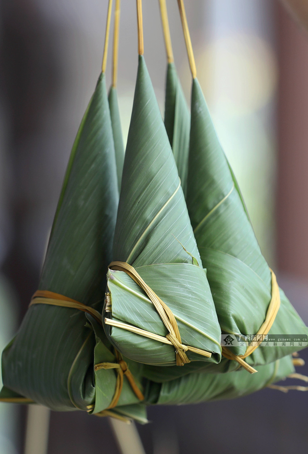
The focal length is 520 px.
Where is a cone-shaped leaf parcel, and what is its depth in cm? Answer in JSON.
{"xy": [157, 246], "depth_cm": 26.9}
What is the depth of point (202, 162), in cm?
30.3
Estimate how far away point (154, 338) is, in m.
0.25
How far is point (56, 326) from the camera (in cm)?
28.8
